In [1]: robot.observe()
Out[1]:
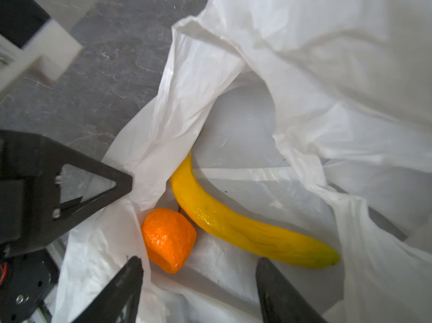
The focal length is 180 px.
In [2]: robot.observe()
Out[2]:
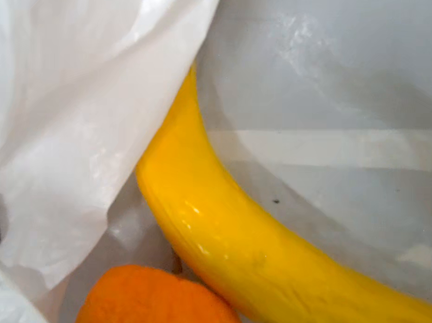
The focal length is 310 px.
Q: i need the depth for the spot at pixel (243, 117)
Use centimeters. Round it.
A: 13
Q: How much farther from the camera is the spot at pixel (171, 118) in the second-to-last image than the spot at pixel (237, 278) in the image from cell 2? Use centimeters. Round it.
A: 6
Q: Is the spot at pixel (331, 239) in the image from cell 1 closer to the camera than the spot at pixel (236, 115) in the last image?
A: No.
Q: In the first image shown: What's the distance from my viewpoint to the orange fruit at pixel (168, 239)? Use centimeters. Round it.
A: 16
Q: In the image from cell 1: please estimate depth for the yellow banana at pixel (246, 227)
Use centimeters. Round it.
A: 17
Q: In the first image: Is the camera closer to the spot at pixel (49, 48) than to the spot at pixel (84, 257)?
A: Yes.
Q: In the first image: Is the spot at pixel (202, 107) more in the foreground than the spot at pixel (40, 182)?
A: No.
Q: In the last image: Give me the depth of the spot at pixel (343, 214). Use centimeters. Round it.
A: 12
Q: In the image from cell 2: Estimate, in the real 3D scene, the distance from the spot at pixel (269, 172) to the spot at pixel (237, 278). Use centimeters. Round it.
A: 4
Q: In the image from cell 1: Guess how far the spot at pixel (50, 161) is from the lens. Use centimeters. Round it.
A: 10
